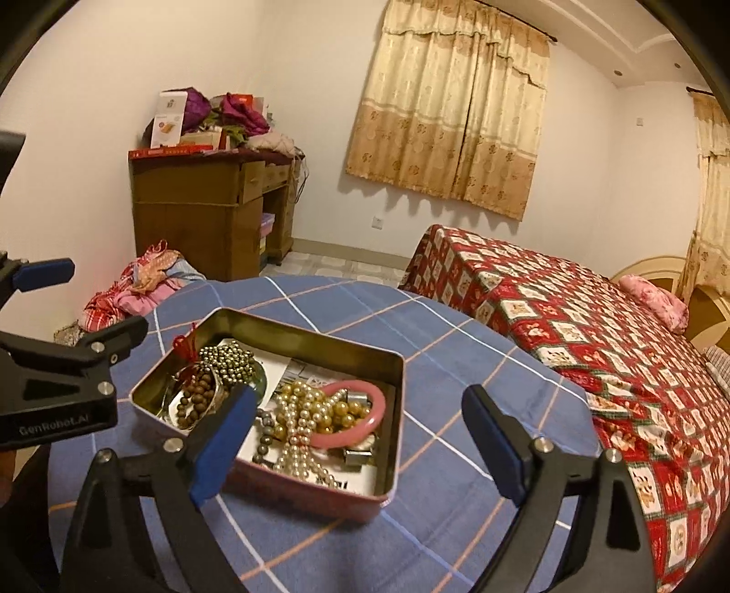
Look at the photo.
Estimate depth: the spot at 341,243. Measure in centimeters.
226.1 cm.
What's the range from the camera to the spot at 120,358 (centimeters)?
10.2 cm.
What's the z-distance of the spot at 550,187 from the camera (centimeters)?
183.8 cm.
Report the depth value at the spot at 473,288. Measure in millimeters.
767 mm.
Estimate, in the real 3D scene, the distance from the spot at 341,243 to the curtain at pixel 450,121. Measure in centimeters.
133.0 cm.
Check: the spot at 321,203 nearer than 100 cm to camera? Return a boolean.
False
